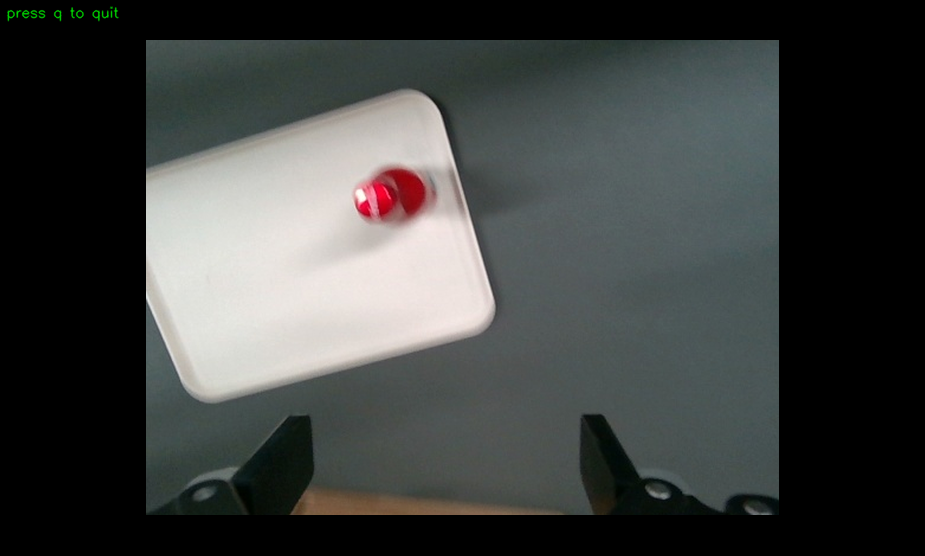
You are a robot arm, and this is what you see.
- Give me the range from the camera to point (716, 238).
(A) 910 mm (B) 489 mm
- B
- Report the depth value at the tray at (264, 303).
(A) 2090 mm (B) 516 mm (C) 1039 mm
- B
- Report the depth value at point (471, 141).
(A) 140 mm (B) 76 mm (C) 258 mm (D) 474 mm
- D
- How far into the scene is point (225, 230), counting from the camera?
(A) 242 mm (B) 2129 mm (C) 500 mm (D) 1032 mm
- C
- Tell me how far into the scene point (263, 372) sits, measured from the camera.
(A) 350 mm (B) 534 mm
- B
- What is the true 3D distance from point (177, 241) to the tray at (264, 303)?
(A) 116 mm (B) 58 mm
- A
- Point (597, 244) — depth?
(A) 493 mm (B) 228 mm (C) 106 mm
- A
